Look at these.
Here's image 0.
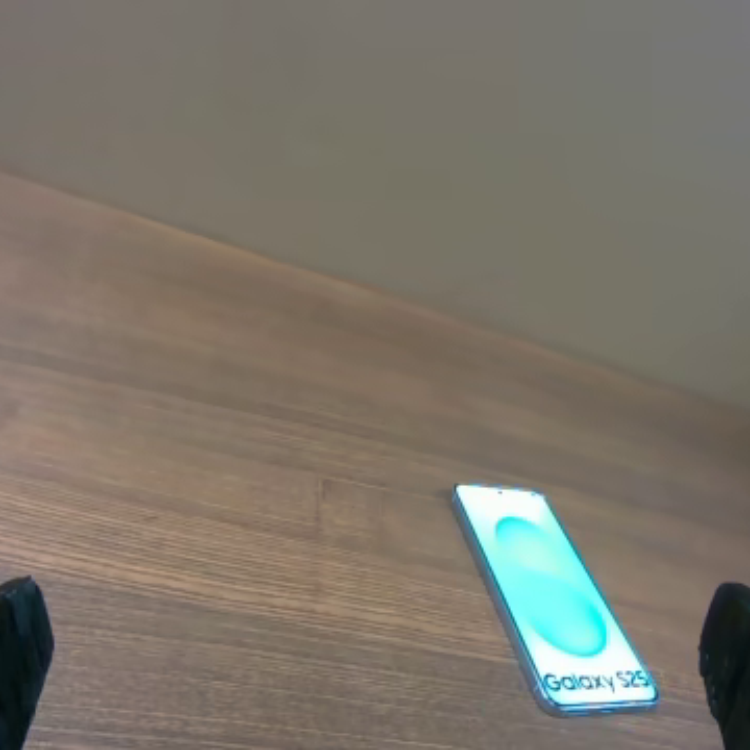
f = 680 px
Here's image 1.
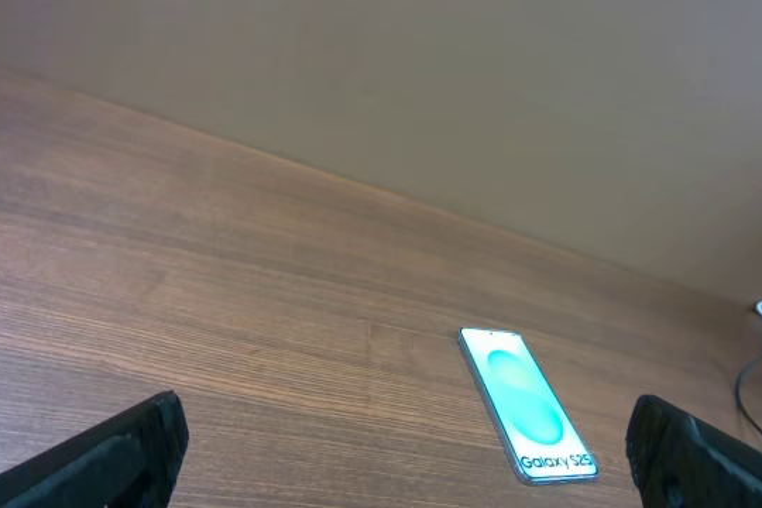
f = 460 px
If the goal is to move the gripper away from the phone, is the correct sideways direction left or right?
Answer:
Left
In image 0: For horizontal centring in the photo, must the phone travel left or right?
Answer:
Left
